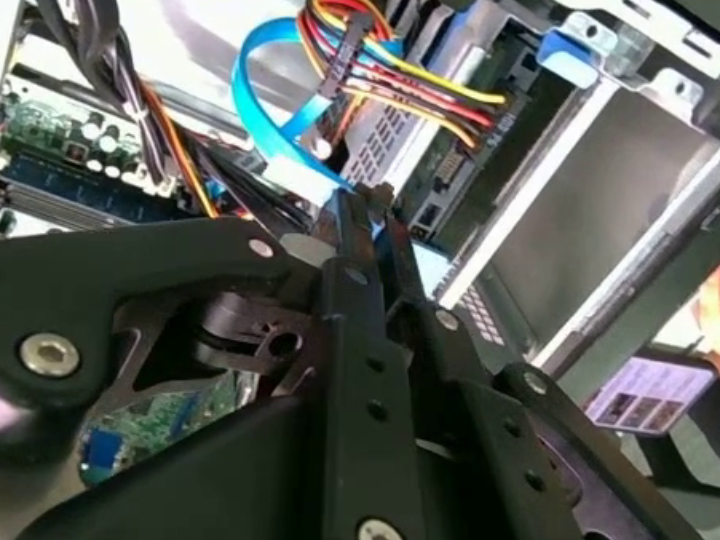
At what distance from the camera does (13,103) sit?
0.295 m

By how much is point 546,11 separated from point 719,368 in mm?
434

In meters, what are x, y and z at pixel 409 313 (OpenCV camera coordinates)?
(0.010, 0.009, 0.128)

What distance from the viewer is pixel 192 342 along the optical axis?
0.107m

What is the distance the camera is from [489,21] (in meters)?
0.192

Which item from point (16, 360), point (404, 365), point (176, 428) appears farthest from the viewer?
point (176, 428)

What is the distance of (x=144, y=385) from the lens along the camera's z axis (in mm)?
97

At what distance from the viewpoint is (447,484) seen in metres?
0.088

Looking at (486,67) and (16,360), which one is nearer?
(16,360)

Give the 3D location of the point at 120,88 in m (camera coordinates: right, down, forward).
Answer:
(-0.095, -0.072, 0.246)

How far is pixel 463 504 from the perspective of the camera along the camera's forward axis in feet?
0.281

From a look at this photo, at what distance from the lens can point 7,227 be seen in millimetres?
329

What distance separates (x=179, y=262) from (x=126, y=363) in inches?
0.67

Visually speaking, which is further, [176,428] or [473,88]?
[176,428]

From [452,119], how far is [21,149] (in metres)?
0.231

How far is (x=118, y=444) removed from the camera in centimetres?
43.1

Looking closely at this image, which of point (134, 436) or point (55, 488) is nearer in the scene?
point (55, 488)

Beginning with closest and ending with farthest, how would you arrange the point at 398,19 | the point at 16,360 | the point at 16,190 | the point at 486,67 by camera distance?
the point at 16,360
the point at 486,67
the point at 398,19
the point at 16,190

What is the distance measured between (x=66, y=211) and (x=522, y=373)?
26.3 cm

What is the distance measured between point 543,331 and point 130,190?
216 mm

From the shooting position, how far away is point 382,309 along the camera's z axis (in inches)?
4.53

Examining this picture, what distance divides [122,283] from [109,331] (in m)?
0.011

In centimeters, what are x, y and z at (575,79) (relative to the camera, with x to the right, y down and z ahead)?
(6.0, -5.4, 18.2)
